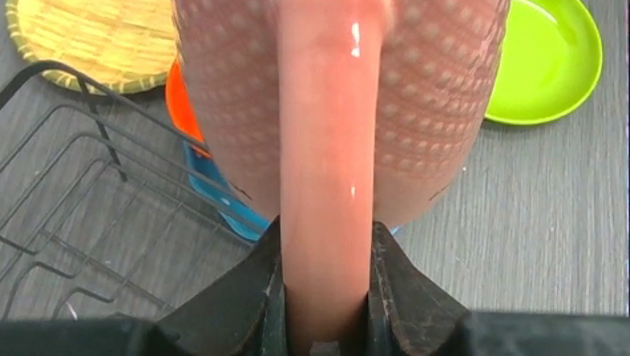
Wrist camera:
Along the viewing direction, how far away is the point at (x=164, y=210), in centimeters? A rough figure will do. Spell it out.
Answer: forty-two centimetres
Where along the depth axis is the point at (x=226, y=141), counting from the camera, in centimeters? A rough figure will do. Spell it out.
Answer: twelve centimetres
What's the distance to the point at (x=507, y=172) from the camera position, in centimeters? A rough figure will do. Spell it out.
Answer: forty-three centimetres
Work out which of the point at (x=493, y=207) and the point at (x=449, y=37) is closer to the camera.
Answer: the point at (x=449, y=37)
